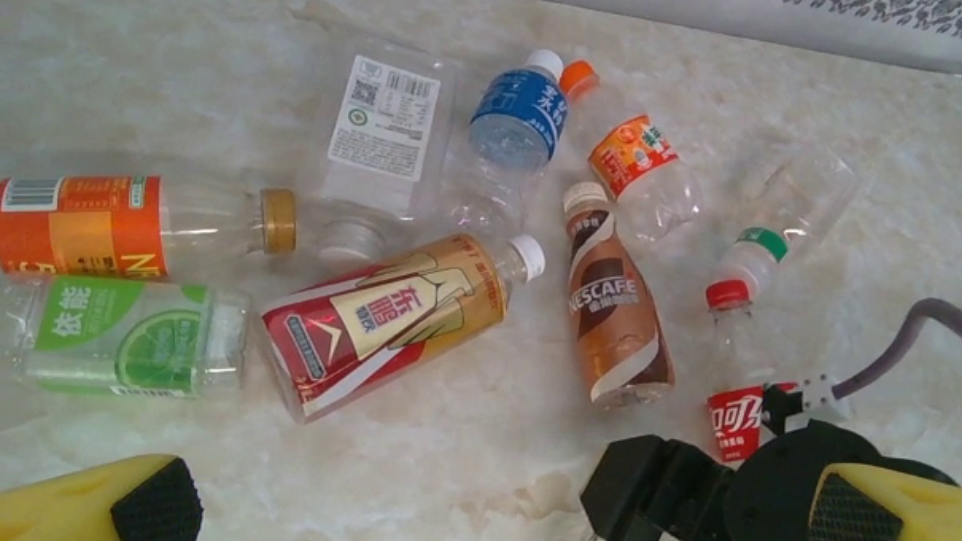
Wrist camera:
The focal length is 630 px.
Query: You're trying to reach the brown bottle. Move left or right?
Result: Right
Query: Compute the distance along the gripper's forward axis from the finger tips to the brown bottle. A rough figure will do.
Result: About 10 inches
